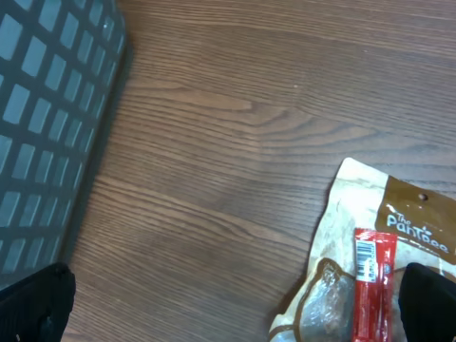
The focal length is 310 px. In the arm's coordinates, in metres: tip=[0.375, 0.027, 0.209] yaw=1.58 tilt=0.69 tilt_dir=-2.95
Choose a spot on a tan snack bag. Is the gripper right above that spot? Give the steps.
Tan snack bag: pixel (454, 240)
Spot straight below the gripper: (265, 253)
Offset right in the picture ~ 0.163 m
Offset up in the picture ~ 0.013 m
Picture right, in the arm's axes = (cos(yaw), sin(yaw)) = (cos(1.58), sin(1.58)) = (-0.009, 1.000)
Picture up, in the arm's axes = (-sin(yaw), cos(yaw)) = (-1.000, -0.009)
Move = offset right * picture right + offset up * picture up = 0.163 * (-0.009, 1.000) + 0.013 * (-1.000, -0.009) = (-0.014, 0.163) m
Goal = tip + move = (0.375, 0.027) + (-0.014, 0.163) = (0.361, 0.190) m
Distance to move = sqrt((-0.014)**2 + 0.163**2) = 0.164 m
Lined up (within 0.02 m)? 0.164 >= 0.02, so no
